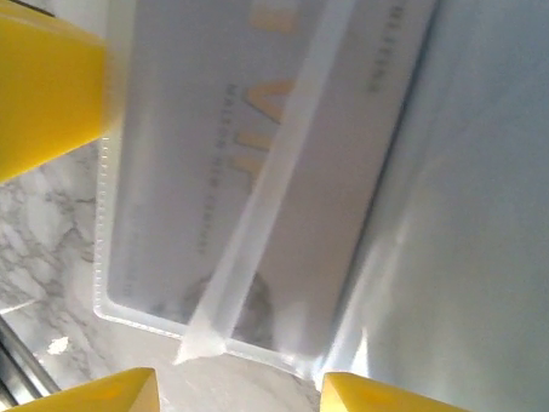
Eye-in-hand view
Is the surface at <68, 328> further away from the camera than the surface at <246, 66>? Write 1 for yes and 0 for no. 1
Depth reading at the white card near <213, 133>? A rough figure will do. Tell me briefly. That's 100 millimetres.
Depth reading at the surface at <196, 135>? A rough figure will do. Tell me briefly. About 100 millimetres from the camera.
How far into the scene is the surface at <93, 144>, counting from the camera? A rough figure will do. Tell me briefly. 170 millimetres, roughly.
